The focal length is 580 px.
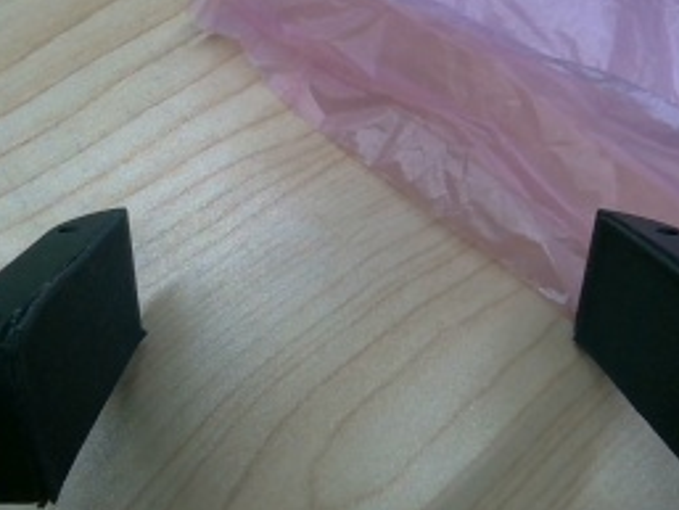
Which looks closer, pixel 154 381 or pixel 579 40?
pixel 154 381

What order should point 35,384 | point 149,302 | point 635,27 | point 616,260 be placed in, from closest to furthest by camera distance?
point 35,384, point 616,260, point 149,302, point 635,27

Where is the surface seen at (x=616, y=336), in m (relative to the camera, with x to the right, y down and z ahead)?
(0.040, 0.012, 0.085)

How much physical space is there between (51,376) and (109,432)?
3.3cm

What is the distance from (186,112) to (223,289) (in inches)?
1.67

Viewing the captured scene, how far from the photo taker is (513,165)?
0.341 feet

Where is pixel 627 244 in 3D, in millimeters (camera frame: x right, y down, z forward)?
(40, -2, 81)

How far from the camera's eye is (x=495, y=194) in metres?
0.10

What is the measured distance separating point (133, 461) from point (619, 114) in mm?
104

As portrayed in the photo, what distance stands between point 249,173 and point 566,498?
81mm

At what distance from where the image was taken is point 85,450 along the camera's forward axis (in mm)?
93

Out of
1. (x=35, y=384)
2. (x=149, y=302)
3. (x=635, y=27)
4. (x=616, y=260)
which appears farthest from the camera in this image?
(x=635, y=27)

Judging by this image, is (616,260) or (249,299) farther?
(249,299)

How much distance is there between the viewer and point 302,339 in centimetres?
10.3

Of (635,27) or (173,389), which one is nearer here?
(173,389)

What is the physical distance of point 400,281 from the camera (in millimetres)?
108

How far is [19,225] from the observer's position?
0.359ft

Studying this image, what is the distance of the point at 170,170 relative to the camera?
0.12 m

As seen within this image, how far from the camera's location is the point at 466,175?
110mm

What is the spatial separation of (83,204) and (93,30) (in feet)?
0.16

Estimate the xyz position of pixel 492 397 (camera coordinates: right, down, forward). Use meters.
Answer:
(0.026, 0.024, 0.100)

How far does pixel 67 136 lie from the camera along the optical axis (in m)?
0.12
